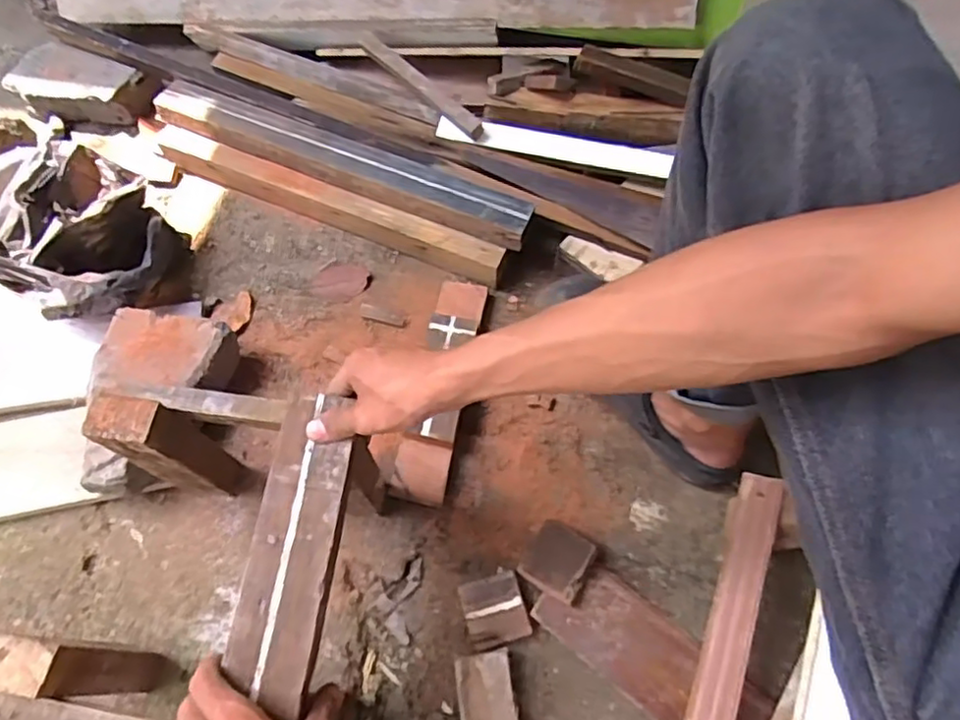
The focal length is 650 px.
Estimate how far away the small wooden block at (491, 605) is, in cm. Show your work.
Edge pixels: (485, 577), (507, 646)
Physical span ≈ 7.4 cm
Apparent span = √((507 − 485)² + (646 − 577)²) = 72 px
Depth = focal length × physical span / apparent span = 650 × 7.4 / 72 = 66.8 cm
